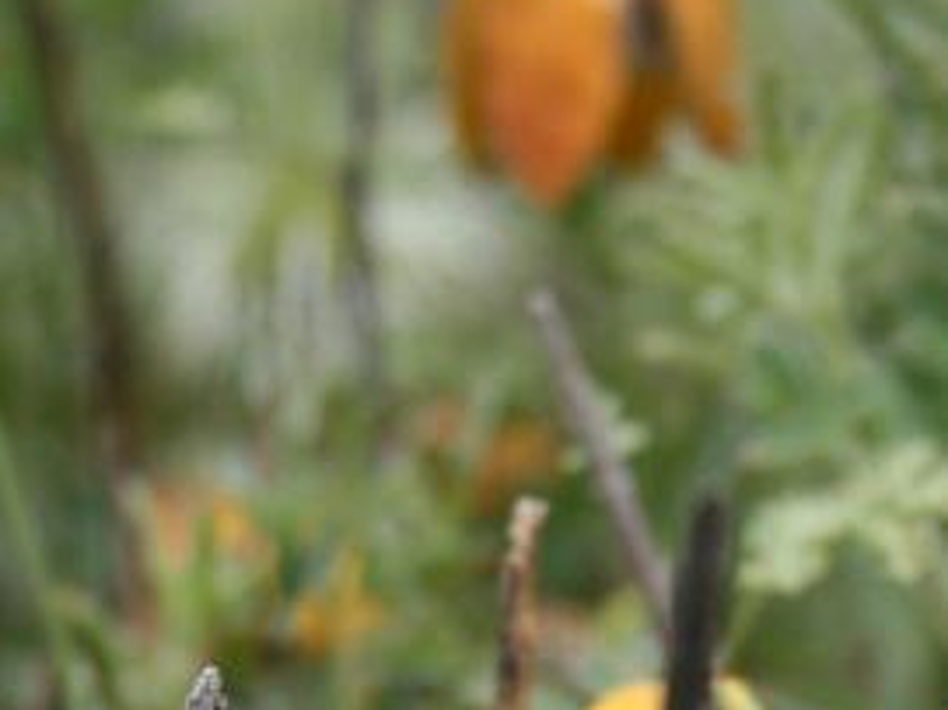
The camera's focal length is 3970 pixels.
Tell me the distance from the viewpoint to the brown stick at (603,456). Use a full sentence.
The brown stick at (603,456) appears at a camera distance of 0.423m.

I need to know: is pixel (802,431) over 0.3m from the camera? Reply YES or NO.
YES

what depth is pixel (110,382) at
Use a full sentence.
From where the picture was taken, pixel (110,382) is about 0.604m away.

How far from pixel (110,382) is the brown stick at (603,456)? Use a full sentence.
A straight line from the brown stick at (603,456) to pixel (110,382) would be 0.189m long.

What's the depth of pixel (886,131) in this frame? Use a full sentence.
The image puts pixel (886,131) at a depth of 0.517m.

Could you estimate how far pixel (848,215) is from the camera? Use a full sentence.
From where the picture was taken, pixel (848,215) is about 0.510m away.

